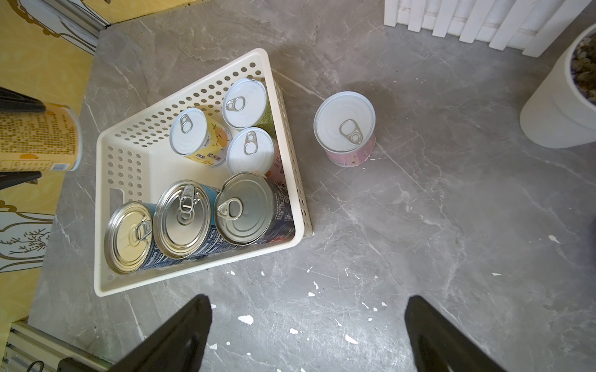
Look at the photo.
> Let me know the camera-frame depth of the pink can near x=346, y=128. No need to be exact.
I'd say 10 inches.
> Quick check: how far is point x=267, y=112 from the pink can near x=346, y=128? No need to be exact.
That's roughly 5 inches.
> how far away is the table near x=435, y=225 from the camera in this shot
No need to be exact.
10 inches from the camera.
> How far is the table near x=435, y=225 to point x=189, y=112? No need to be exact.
Roughly 16 inches.
